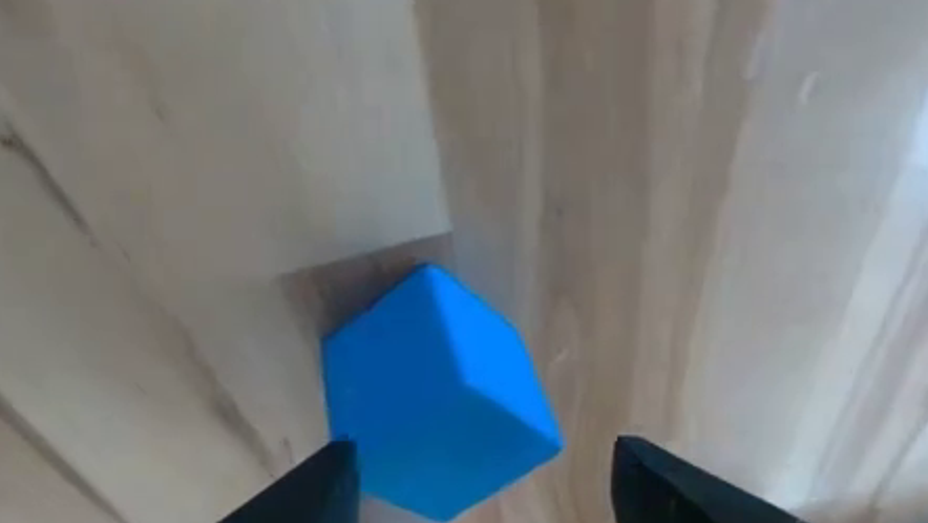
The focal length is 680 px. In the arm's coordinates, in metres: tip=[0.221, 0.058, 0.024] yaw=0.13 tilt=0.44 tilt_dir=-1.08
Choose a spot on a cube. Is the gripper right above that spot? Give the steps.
Cube: pixel (441, 393)
Where the gripper would land: (489, 443)
Error right in the picture: about -0.009 m
Error up in the picture: about 0.011 m
Picture right, in the arm's axes = (cos(yaw), sin(yaw)) = (cos(0.13), sin(0.13)) = (0.992, 0.130)
Picture up, in the arm's axes = (-sin(yaw), cos(yaw)) = (-0.130, 0.992)
Move = error right * picture right + error up * picture up = -0.009 * (0.992, 0.130) + 0.011 * (-0.130, 0.992) = (-0.010, 0.010) m
Target = tip + move = (0.221, 0.058) + (-0.010, 0.010) = (0.211, 0.068) m
Distance to move = sqrt((-0.010)^2 + 0.010^2) = 0.014 m
Lined up (within 0.02 m)? 0.014 < 0.02, so yes
